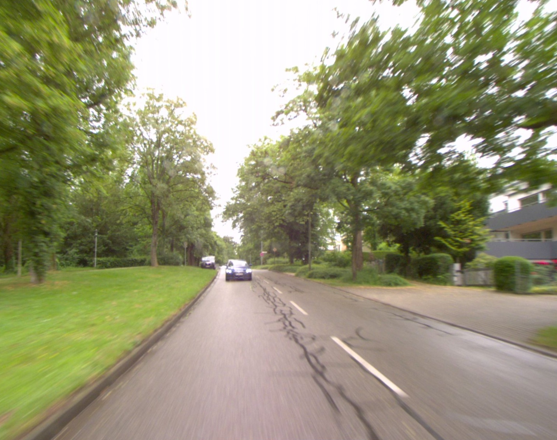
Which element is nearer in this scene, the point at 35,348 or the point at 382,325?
the point at 35,348

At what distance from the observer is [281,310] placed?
37.6 ft

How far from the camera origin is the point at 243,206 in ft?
132

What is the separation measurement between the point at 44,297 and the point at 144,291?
397cm

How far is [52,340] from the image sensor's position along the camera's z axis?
6121 millimetres

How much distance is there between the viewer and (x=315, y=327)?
28.0ft

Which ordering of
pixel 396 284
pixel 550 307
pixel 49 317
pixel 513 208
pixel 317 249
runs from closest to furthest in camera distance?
pixel 49 317
pixel 550 307
pixel 396 284
pixel 513 208
pixel 317 249

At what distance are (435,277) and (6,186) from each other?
2254 centimetres

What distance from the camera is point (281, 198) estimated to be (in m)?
40.3

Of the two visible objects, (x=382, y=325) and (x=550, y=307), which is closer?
(x=382, y=325)

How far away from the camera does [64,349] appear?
549 cm

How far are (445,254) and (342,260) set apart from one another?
8690 millimetres

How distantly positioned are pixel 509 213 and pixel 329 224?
18.3 metres

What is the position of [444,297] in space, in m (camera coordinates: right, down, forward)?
(6.96, 3.37, 15.57)

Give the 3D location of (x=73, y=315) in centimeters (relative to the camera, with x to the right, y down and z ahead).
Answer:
(-538, 246, 845)

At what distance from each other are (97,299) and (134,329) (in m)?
5.36

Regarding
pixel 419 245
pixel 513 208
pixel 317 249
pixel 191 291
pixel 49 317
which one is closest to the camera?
pixel 49 317

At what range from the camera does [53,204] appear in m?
14.2

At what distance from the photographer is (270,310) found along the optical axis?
449 inches

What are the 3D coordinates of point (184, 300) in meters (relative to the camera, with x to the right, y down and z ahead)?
(-3.42, 2.86, 12.02)

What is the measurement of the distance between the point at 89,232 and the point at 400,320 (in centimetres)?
3687

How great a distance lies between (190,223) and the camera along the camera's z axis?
35.4 m

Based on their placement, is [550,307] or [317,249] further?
[317,249]
